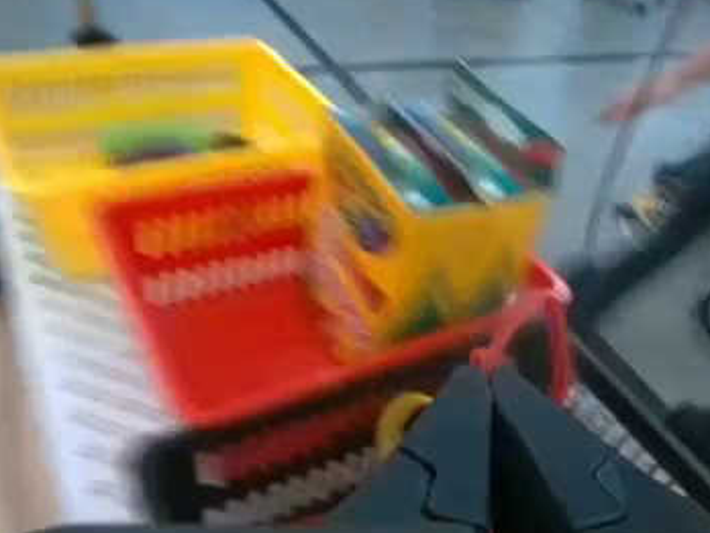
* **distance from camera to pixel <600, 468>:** 0.067 meters
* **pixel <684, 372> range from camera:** 1.702 meters
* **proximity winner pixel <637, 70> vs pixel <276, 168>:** Pixel <276, 168>
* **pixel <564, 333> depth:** 0.238 meters
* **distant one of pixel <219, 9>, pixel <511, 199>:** Pixel <219, 9>
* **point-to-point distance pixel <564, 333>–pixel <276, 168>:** 0.138 meters
